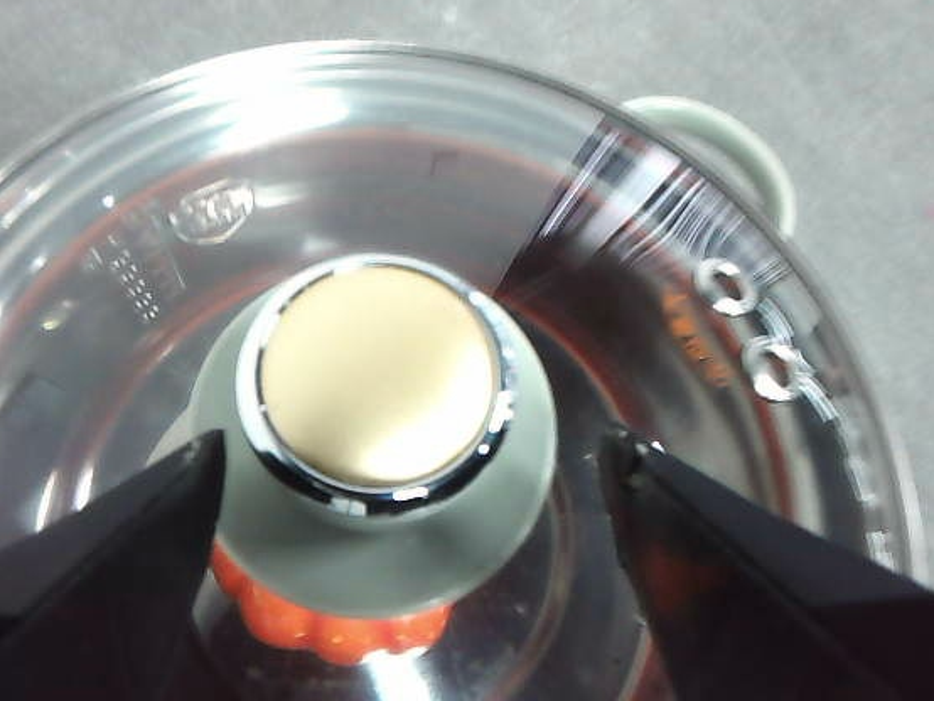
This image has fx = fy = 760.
Identify whether the shiny pot bowl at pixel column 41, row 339 is left or right of the gripper in the image.
Answer: Left.
would 0.034 metres of forward travel leave the gripper short of the shiny pot bowl
Reply YES or NO.
Answer: YES.
